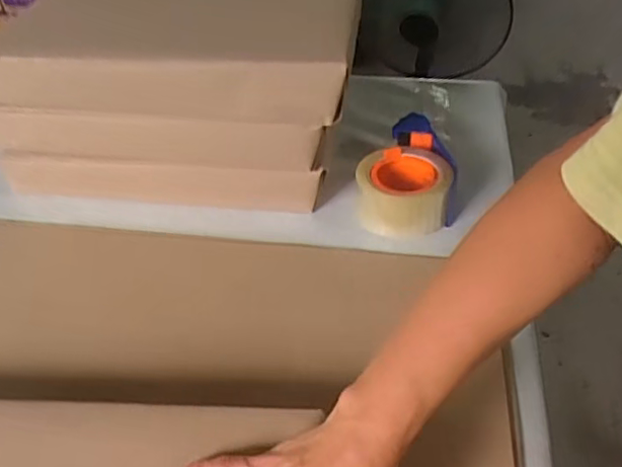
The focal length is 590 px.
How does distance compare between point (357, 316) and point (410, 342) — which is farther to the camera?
point (357, 316)

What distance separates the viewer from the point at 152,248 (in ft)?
2.071

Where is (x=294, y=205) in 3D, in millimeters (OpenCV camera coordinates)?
(-19, -32, 671)

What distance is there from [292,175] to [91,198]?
25.0cm

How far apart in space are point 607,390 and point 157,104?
1.225 m

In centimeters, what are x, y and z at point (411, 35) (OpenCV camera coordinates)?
(23.6, -46.6, 141.7)

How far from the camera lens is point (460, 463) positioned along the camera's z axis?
0.468m

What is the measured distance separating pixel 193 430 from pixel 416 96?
2.068 ft

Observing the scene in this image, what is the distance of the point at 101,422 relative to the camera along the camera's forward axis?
408mm

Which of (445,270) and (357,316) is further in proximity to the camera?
(357,316)

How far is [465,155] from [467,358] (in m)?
0.378

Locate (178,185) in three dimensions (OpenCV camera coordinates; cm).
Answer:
(-15.1, -5.4, 67.0)

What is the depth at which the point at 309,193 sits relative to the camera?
2.154ft

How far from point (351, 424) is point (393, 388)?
33mm

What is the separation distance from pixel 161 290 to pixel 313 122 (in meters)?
0.223

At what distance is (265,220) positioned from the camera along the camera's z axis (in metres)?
0.686

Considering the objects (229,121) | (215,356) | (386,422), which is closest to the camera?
(386,422)

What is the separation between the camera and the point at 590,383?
4.496ft

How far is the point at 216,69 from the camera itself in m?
0.549

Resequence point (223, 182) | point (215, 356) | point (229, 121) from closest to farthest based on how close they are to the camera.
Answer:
point (215, 356)
point (229, 121)
point (223, 182)

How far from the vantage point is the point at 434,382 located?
351 millimetres

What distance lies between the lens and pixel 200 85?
0.563m

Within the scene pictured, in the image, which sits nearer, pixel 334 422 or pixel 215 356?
pixel 334 422
